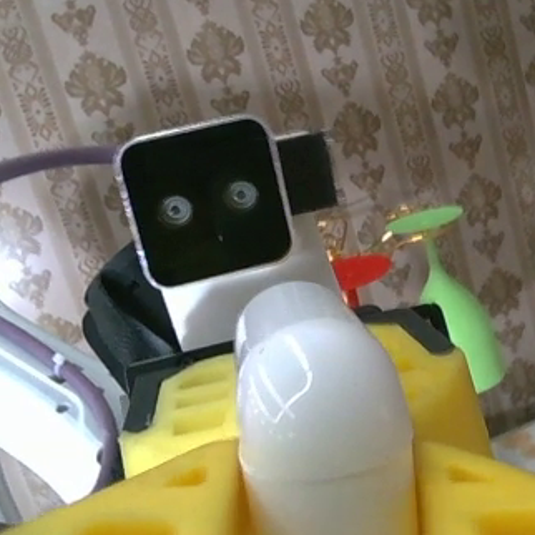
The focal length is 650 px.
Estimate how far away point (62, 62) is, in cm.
72.7
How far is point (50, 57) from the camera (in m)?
0.723
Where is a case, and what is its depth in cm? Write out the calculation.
Pixel: (324, 447)
Edges: (241, 460), (411, 450)
Size in the image = √((411 - 241)² + (460 - 450)²) = 170 px
True size ≈ 2.1 cm
Distance from the camera = focal length · true size / size in the image = 650 · 2.1 / 170 = 8.0 cm
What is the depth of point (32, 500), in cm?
76.1
